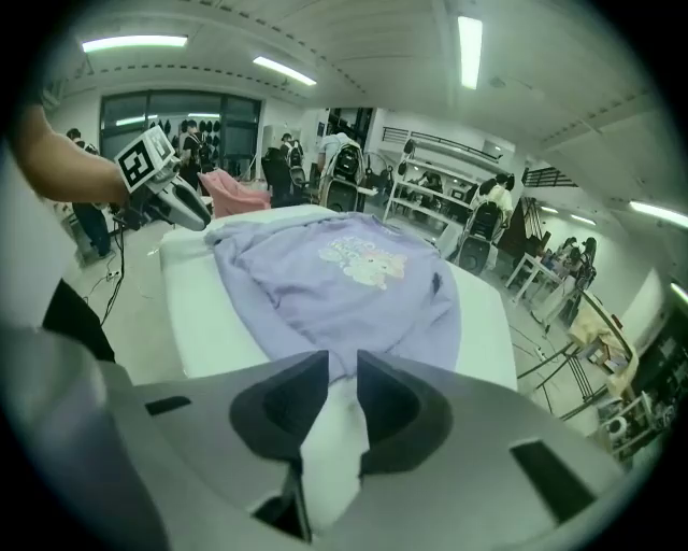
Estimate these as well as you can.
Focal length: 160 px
Q1. Estimate the distance between the camera and point <468, 338>.
A1. Somewhere near 8.8 inches.

Q2. Estimate the distance between the camera and point <194, 264>.
A2. Somewhere near 9.6 inches.

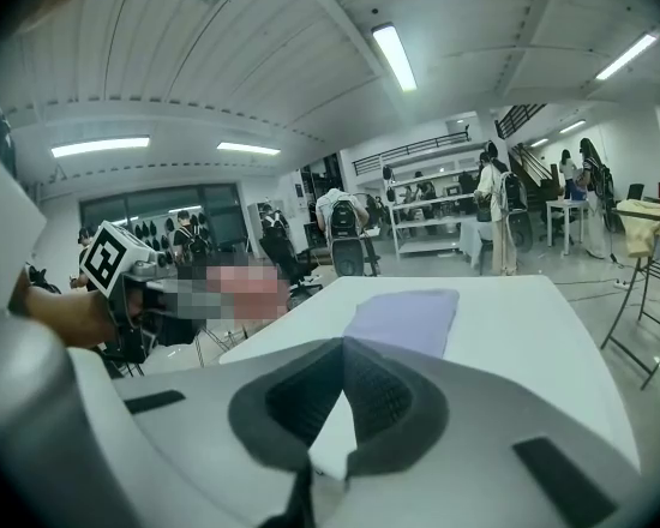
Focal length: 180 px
Q3. Estimate the distance between the camera and point <228, 143>.
A3. Somewhere near 83.2 inches.

Q4. Estimate the distance between the camera and point <334, 126>.
A4. Somewhere near 116.2 inches.

